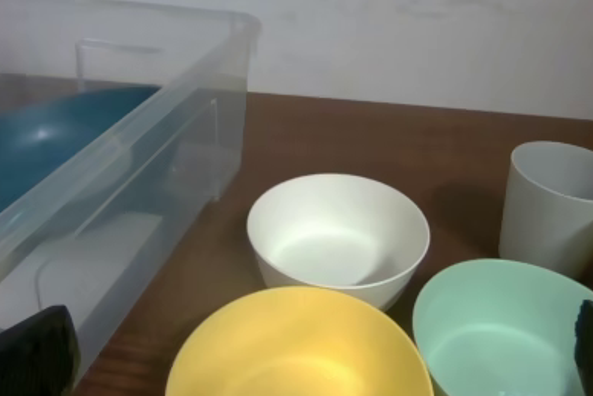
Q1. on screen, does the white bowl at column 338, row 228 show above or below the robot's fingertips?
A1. above

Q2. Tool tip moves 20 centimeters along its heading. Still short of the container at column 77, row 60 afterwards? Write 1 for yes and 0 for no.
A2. 1

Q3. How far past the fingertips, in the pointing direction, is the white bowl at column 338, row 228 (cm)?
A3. 25.0 centimeters

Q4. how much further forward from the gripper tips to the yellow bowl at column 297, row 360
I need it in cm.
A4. 13.3 centimeters

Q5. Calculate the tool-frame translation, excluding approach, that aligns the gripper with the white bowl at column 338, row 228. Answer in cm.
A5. 1.6 centimeters to the right, 14.1 centimeters down

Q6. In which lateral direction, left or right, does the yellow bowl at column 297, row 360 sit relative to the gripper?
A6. left

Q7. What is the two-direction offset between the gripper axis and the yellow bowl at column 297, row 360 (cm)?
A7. 1.1 centimeters to the left, 15.2 centimeters down

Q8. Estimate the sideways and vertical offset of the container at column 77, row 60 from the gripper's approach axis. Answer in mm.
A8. 224 millimeters to the left, 43 millimeters down

